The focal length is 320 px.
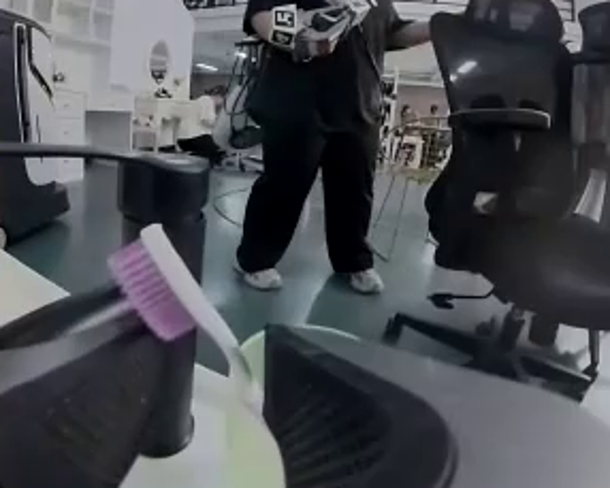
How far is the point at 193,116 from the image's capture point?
10.327 feet

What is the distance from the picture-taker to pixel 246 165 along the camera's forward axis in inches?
142.24

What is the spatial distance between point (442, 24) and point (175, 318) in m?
1.023

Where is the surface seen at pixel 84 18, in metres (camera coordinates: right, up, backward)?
(-1.863, 1.947, -1.893)

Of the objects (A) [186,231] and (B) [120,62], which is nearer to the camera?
(A) [186,231]

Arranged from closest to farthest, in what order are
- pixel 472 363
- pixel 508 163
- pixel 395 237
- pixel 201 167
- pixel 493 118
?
pixel 201 167
pixel 493 118
pixel 508 163
pixel 472 363
pixel 395 237

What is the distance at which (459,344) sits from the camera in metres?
0.976

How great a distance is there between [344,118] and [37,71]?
135.1 centimetres

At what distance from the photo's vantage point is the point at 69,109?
5.944 feet

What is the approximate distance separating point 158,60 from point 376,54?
342.0cm

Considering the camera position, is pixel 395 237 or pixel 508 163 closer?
pixel 508 163

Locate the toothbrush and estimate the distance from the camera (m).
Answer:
(167, 288), 0.079 m

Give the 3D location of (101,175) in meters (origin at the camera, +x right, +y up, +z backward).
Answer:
(-1.761, 0.546, -2.379)

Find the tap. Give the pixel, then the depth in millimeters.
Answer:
(150,190), 119 millimeters

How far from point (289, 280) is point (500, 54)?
3.663 ft

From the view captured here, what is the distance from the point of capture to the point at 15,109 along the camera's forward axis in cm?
89.3

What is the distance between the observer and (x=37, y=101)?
1.007 m

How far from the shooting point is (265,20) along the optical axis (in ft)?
2.570

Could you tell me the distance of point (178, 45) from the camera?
352.8 cm
